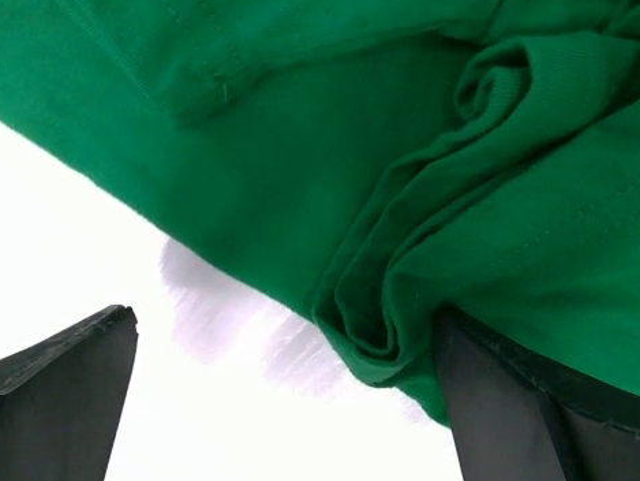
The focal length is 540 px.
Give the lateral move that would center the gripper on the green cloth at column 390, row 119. From here, 25 millimeters right.
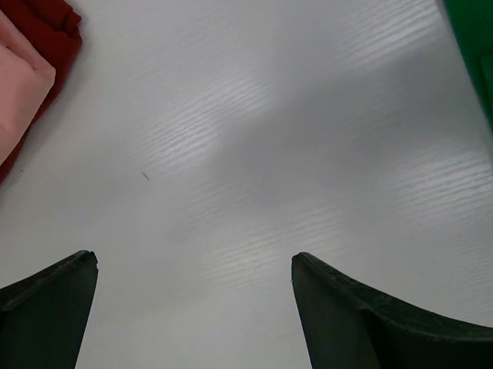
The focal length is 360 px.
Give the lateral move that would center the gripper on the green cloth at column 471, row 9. From here, 155 millimeters right.
